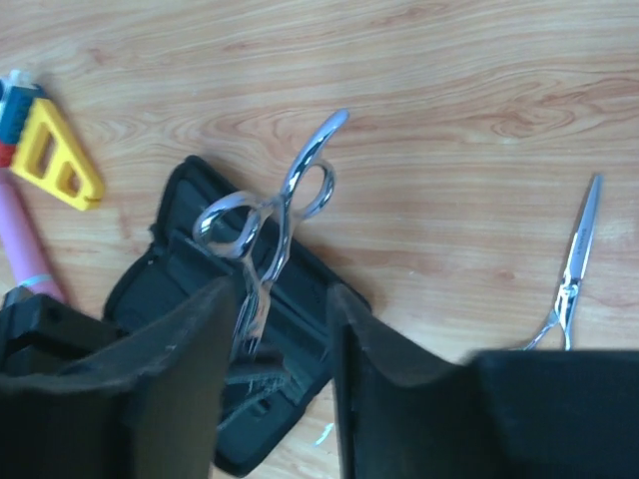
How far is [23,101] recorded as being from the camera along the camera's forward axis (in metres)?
0.446

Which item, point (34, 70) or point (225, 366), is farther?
point (34, 70)

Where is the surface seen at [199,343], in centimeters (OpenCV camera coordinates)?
(-2.8, 2.4, 9.9)

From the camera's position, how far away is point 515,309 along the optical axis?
29.3 centimetres

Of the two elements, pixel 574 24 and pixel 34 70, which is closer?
pixel 574 24

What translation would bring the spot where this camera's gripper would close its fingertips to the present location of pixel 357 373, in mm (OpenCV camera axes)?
(21, 7, -70)

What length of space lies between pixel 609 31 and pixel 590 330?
180 mm

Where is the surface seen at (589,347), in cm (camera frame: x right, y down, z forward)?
(16.9, 6.8, 27.7)

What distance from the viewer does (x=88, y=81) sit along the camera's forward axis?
0.449 metres

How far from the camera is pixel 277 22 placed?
1.140 ft

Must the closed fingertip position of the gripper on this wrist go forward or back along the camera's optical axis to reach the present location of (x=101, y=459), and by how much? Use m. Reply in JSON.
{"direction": "back", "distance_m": 0.093}

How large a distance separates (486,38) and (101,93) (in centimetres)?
37.9

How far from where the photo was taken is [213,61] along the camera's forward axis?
1.241ft

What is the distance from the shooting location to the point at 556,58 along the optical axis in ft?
0.884

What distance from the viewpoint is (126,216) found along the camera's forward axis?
44.3cm

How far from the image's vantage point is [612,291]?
0.269 metres

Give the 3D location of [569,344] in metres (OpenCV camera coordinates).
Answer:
(0.159, 0.067, 0.280)

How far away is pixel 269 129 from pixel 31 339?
250 mm

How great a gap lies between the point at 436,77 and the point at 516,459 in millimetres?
305

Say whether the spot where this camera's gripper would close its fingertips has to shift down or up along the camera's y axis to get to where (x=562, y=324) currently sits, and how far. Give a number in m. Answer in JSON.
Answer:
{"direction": "down", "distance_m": 0.037}

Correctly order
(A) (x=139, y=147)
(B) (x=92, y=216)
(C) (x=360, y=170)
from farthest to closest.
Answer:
(B) (x=92, y=216), (A) (x=139, y=147), (C) (x=360, y=170)

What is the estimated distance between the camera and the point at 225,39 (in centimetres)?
37.1

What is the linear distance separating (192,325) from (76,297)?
472mm

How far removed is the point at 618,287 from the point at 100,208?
46.9 centimetres

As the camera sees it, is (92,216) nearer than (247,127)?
No

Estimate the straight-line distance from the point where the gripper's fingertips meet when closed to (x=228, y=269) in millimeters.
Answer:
236

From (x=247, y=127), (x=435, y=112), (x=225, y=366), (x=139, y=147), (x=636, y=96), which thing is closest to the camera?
(x=225, y=366)
